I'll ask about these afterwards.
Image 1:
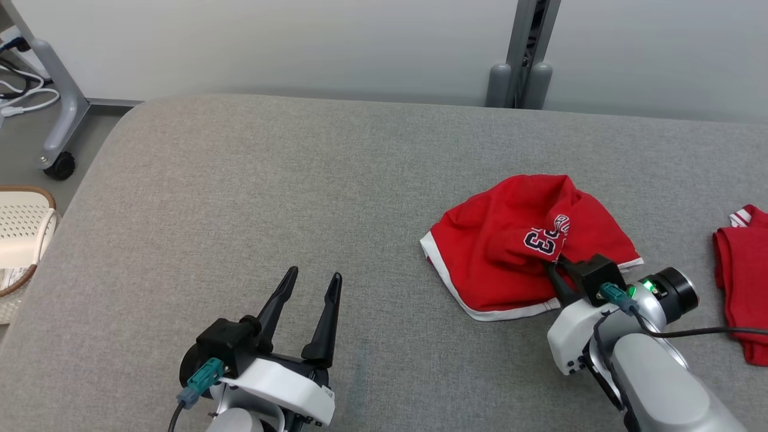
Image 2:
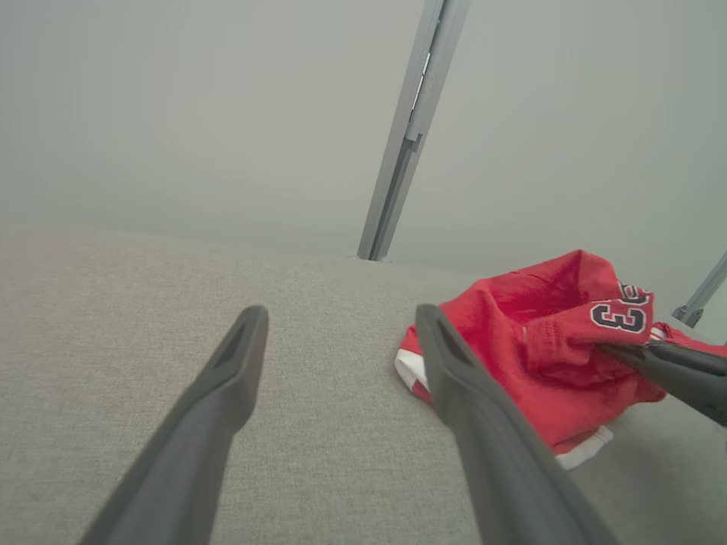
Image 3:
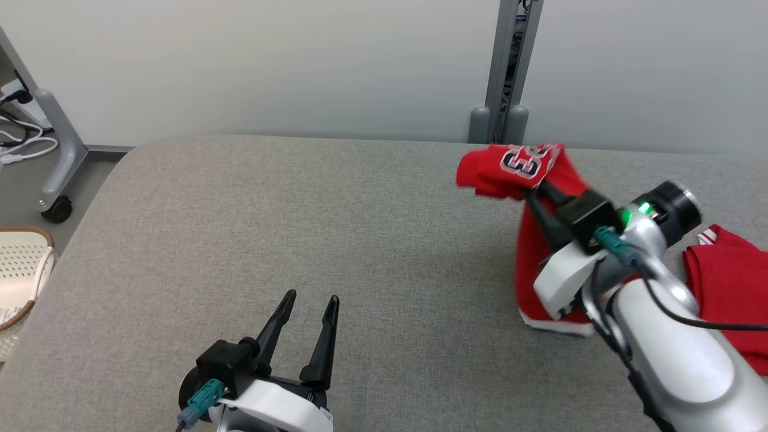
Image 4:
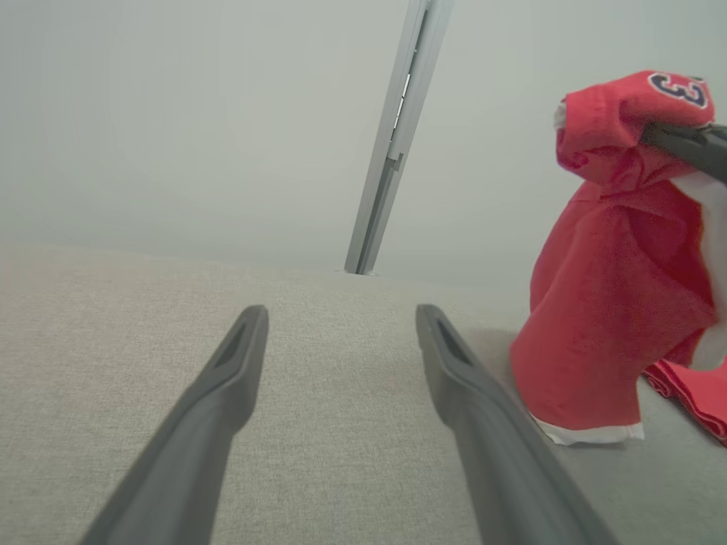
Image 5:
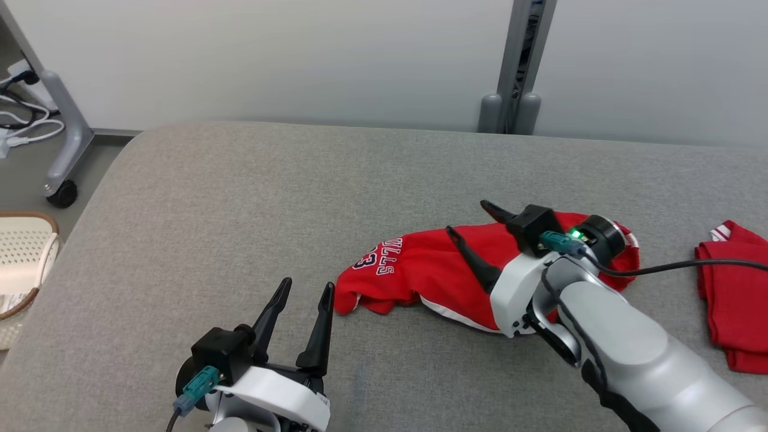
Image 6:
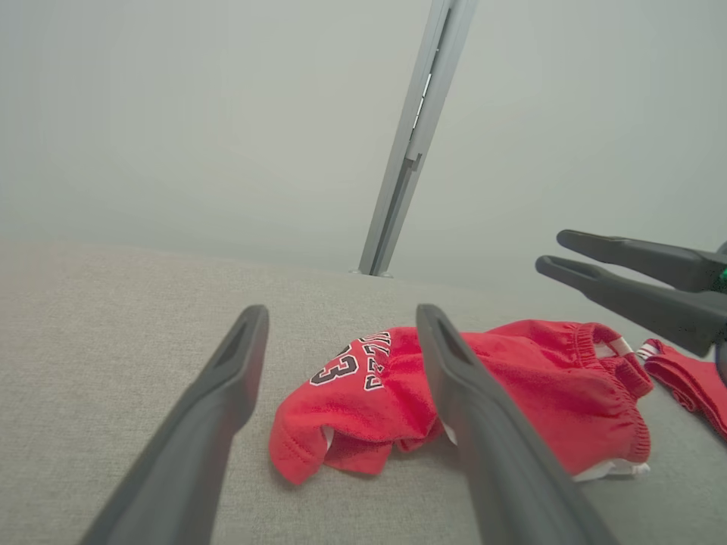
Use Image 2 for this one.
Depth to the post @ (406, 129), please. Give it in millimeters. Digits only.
707
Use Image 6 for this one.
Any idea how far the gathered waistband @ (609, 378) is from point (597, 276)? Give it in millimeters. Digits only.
127
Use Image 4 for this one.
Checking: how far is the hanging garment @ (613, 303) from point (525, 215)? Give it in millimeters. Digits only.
676
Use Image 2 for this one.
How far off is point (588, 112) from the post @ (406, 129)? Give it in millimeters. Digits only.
372
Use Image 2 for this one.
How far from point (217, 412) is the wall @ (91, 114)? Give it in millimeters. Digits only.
700
